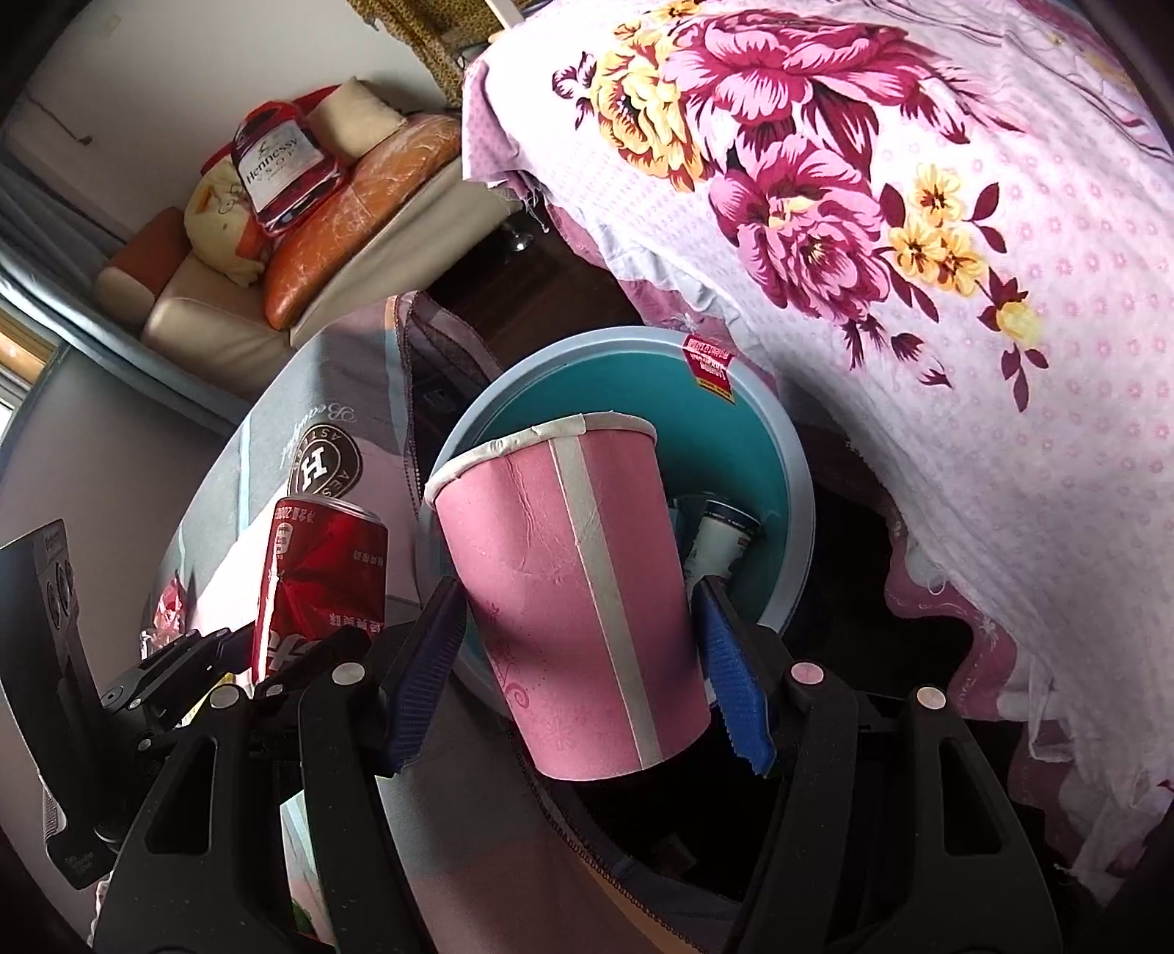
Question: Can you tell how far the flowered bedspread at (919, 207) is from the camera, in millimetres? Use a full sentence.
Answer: Along the camera's viewing axis, the flowered bedspread at (919, 207) is 114mm out.

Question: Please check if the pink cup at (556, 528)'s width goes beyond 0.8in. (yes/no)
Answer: yes

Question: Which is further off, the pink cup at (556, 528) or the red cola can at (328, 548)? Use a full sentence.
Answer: Seen from the camera, of the pink cup at (556, 528) and the red cola can at (328, 548) the further one is the red cola can.

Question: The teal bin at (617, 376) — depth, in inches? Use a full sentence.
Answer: Seen from the camera, the teal bin at (617, 376) lies at a depth of 11.6in.

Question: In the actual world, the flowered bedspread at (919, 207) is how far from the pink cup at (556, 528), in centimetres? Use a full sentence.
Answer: The distance from the flowered bedspread at (919, 207) to the pink cup at (556, 528) is 17.8cm.

